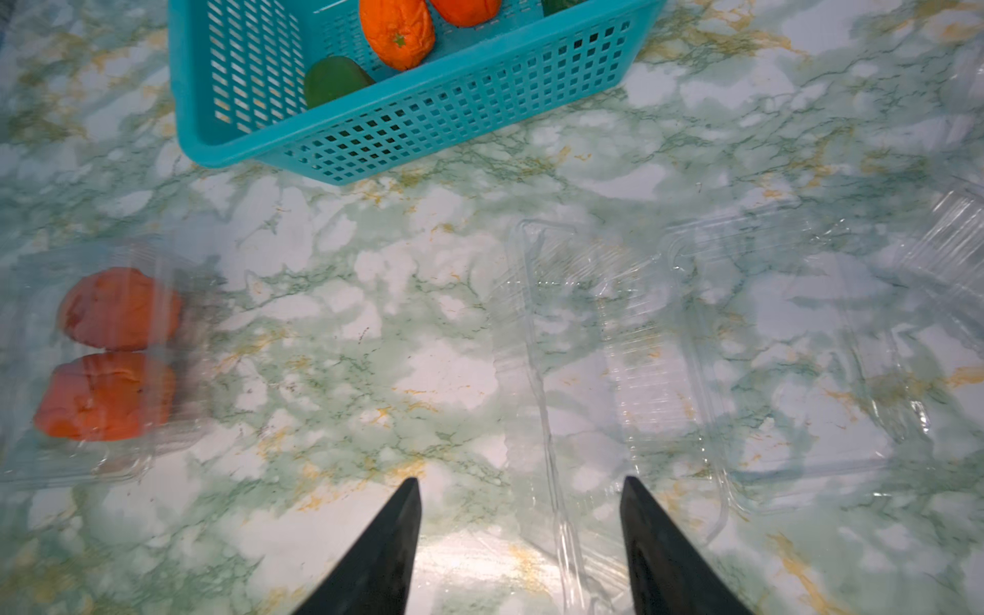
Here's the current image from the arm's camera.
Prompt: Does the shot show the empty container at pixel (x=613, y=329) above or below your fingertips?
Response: In the shot, the empty container at pixel (x=613, y=329) is above the fingertips.

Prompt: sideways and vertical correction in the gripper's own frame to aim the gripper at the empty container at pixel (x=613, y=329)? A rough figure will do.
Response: It's 8 centimeters right and 5 centimeters down.

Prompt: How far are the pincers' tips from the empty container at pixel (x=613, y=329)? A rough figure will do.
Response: The gap is 19 centimeters.

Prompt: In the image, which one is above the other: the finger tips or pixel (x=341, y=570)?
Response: In the image, the finger tips are above pixel (x=341, y=570).

